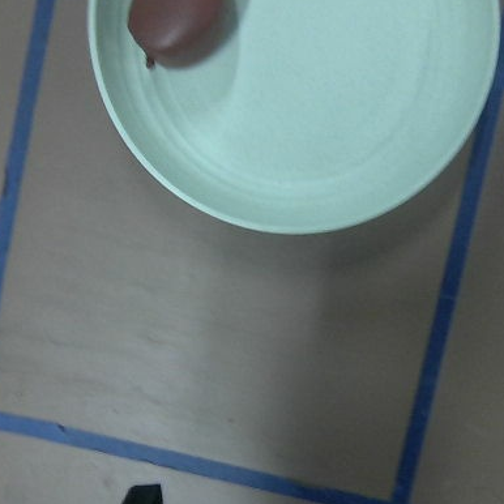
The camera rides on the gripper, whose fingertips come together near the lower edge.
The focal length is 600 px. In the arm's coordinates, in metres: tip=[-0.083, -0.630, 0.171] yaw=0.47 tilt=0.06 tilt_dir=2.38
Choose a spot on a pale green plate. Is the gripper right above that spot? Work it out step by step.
Pale green plate: at (344, 88)
Spot straight below the gripper: (326, 369)
Gap right in the image: about 0.010 m
Gap up in the image: about 0.150 m
Image right, in the arm's axes = (cos(yaw), sin(yaw)) = (cos(0.47), sin(0.47)) = (0.892, 0.453)
Image up, in the arm's axes = (-sin(yaw), cos(yaw)) = (-0.453, 0.892)
Move = gap right * image right + gap up * image up = 0.010 * (0.892, 0.453) + 0.150 * (-0.453, 0.892) = (-0.059, 0.138) m
Target = tip + move = (-0.083, -0.630) + (-0.059, 0.138) = (-0.142, -0.492) m
Length of the move = sqrt((-0.059)^2 + 0.138^2) = 0.150 m
Lined up (within 0.02 m)? 0.150 >= 0.02, so no
